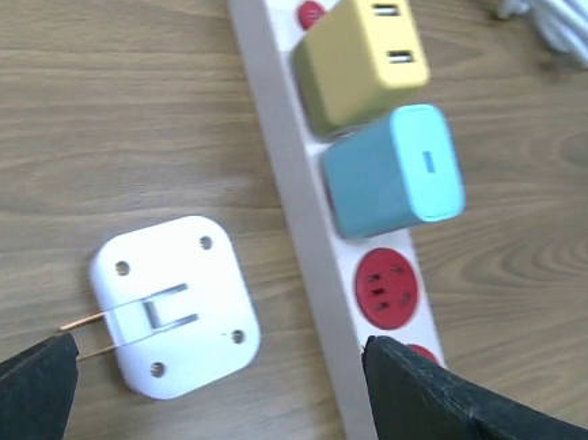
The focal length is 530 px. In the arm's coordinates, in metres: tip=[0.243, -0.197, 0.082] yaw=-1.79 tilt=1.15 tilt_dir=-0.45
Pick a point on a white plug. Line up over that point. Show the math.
White plug: at (173, 306)
Where the gripper would land: (159, 359)
Gap right in the image: about 0.005 m
Gap up in the image: about 0.021 m
Image right, in the arm's axes = (cos(yaw), sin(yaw)) = (cos(-1.79), sin(-1.79)) = (-0.217, -0.976)
Image up, in the arm's axes = (-sin(yaw), cos(yaw)) = (0.976, -0.217)
Move = gap right * image right + gap up * image up = 0.005 * (-0.217, -0.976) + 0.021 * (0.976, -0.217) = (0.019, -0.009) m
New position = tip + move = (0.243, -0.197) + (0.019, -0.009) = (0.262, -0.206) m
Length of the move = sqrt(0.019^2 + (-0.009)^2) = 0.021 m
Lined up to begin with (within 0.02 m)? 0.021 >= 0.02, so no
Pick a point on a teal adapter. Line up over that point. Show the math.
Teal adapter: at (395, 170)
Where the gripper would land: (159, 359)
Gap right in the image: about 0.067 m
Gap up in the image: about 0.064 m
Image right, in the arm's axes = (cos(yaw), sin(yaw)) = (cos(-1.79), sin(-1.79)) = (-0.217, -0.976)
Image up, in the arm's axes = (-sin(yaw), cos(yaw)) = (0.976, -0.217)
Move = gap right * image right + gap up * image up = 0.067 * (-0.217, -0.976) + 0.064 * (0.976, -0.217) = (0.048, -0.079) m
New position = tip + move = (0.243, -0.197) + (0.048, -0.079) = (0.291, -0.276) m
Length of the move = sqrt(0.048^2 + (-0.079)^2) = 0.092 m
Lined up to begin with (within 0.02 m)? 0.092 >= 0.02, so no
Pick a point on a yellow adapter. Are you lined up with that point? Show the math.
Yellow adapter: at (363, 53)
Where the gripper would land: (159, 359)
Gap right in the image: about 0.052 m
Gap up in the image: about 0.105 m
Image right, in the arm's axes = (cos(yaw), sin(yaw)) = (cos(-1.79), sin(-1.79)) = (-0.217, -0.976)
Image up, in the arm's axes = (-sin(yaw), cos(yaw)) = (0.976, -0.217)
Move = gap right * image right + gap up * image up = 0.052 * (-0.217, -0.976) + 0.105 * (0.976, -0.217) = (0.091, -0.074) m
New position = tip + move = (0.243, -0.197) + (0.091, -0.074) = (0.334, -0.271) m
Length of the move = sqrt(0.091^2 + (-0.074)^2) = 0.117 m
Lined up (within 0.02 m)? 0.117 >= 0.02, so no
